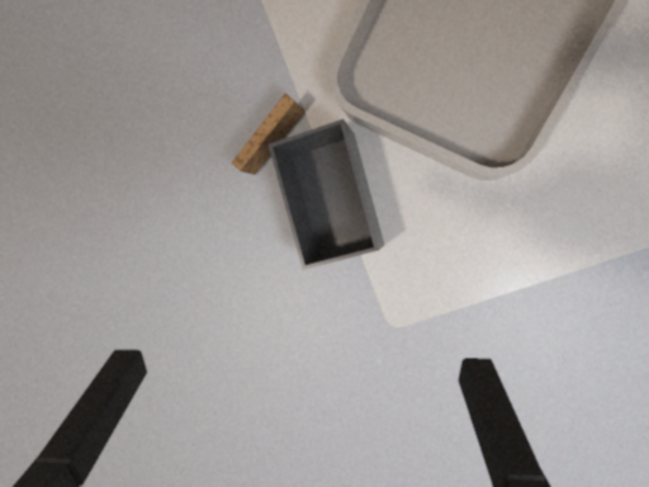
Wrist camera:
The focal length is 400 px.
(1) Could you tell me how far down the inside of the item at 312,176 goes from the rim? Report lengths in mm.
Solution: 48 mm
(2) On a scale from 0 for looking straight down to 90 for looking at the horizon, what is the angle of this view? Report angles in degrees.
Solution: 13°
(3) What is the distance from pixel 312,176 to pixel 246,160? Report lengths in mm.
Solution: 55 mm
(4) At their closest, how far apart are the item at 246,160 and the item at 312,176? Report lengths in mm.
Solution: 13 mm
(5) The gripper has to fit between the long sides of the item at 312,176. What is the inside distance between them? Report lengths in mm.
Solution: 52 mm
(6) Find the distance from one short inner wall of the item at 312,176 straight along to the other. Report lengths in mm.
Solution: 89 mm
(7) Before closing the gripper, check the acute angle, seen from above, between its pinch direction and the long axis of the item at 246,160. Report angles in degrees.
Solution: 49°
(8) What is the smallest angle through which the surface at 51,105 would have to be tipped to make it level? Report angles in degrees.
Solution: 0°
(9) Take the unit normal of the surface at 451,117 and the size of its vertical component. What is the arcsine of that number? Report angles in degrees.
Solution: 90°
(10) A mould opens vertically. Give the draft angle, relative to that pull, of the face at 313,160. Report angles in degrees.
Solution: 90°
